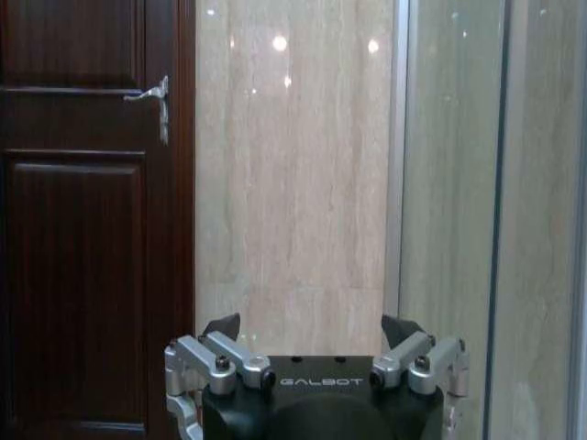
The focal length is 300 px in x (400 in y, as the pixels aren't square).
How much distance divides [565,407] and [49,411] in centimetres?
123.9

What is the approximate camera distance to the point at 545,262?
1.070 feet

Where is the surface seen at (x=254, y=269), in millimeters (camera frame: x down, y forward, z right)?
(87, 770, -110)

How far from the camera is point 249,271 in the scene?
770mm

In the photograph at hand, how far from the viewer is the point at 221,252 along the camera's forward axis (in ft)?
2.53

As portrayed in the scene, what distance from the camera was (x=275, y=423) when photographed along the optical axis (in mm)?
108

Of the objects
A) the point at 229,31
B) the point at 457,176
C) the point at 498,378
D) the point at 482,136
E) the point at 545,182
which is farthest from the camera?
the point at 229,31

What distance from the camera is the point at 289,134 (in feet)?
2.48

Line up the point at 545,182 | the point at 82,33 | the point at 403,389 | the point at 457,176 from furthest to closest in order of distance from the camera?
the point at 82,33
the point at 457,176
the point at 545,182
the point at 403,389

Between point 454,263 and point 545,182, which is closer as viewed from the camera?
point 545,182

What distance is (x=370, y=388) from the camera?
0.401ft

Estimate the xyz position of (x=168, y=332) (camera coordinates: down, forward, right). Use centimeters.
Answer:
(24.3, 88.4, -38.7)

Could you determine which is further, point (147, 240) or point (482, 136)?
point (147, 240)

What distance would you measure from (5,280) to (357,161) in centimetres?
107.0

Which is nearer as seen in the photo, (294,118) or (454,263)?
(454,263)

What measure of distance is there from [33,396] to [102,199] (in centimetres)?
51.4

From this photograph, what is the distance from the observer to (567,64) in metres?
0.31

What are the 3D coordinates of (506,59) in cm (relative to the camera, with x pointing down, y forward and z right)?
(-15.7, 37.0, 26.5)

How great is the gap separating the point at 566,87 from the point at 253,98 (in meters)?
0.61

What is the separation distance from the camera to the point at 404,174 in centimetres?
71.3

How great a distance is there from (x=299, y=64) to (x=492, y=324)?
599 millimetres

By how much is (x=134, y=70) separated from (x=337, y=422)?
970 millimetres

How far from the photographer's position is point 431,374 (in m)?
0.13
